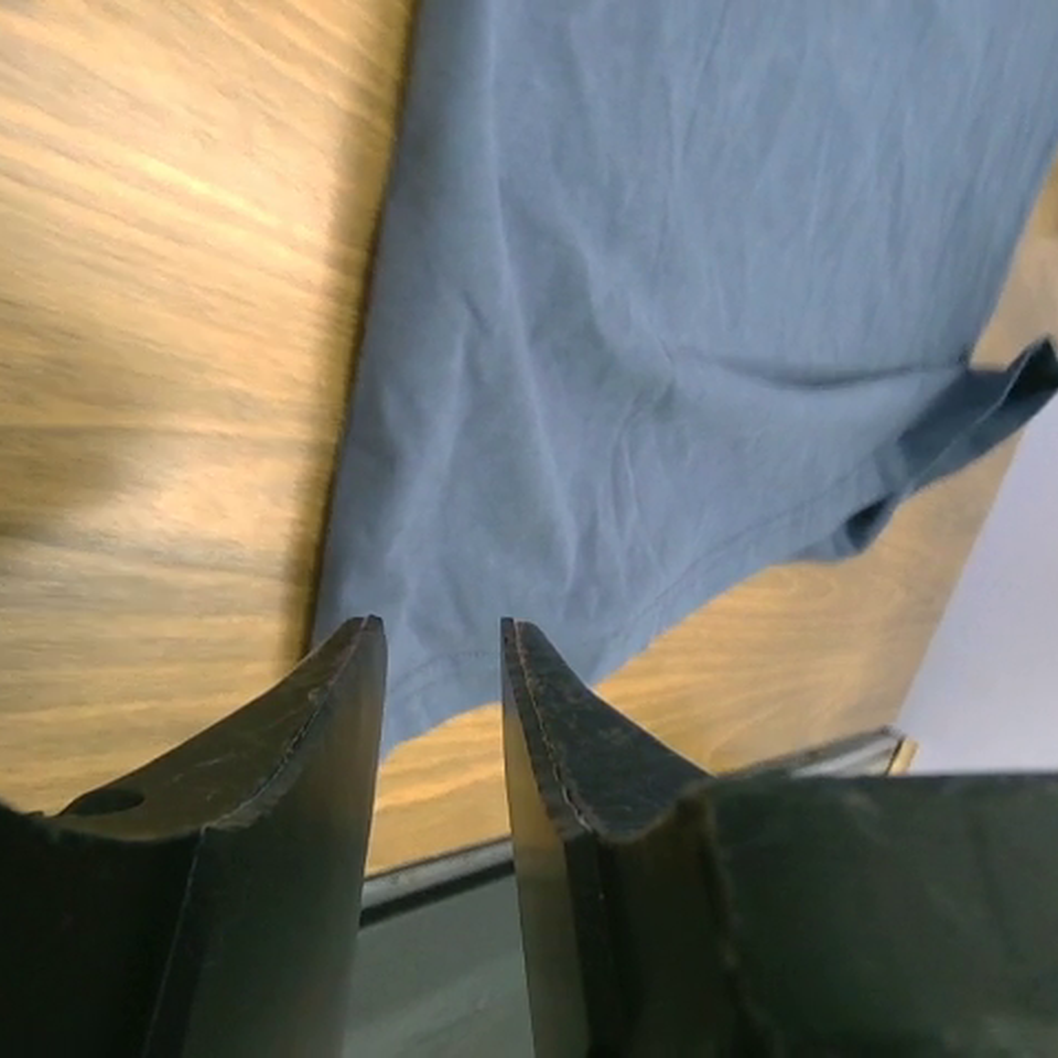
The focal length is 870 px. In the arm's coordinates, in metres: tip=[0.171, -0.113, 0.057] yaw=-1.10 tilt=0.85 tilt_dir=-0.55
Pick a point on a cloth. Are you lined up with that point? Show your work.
Cloth: pixel (702, 236)
Where the gripper would land if lowered vertically: (259, 527)
Gap right in the picture ≈ 0.162 m
Gap up in the picture ≈ 0.043 m
Picture right, in the arm's axes = (cos(yaw), sin(yaw)) = (cos(-1.10), sin(-1.10)) = (0.454, -0.891)
Picture up, in the arm's axes = (-sin(yaw), cos(yaw)) = (0.891, 0.454)
Move = gap right * picture right + gap up * picture up = 0.162 * (0.454, -0.891) + 0.043 * (0.891, 0.454) = (0.112, -0.125) m
New position = tip + move = (0.171, -0.113) + (0.112, -0.125) = (0.283, -0.238) m
Length of the move = sqrt(0.112^2 + (-0.125)^2) = 0.168 m
Lined up (within 0.02 m)? 0.168 >= 0.02, so no
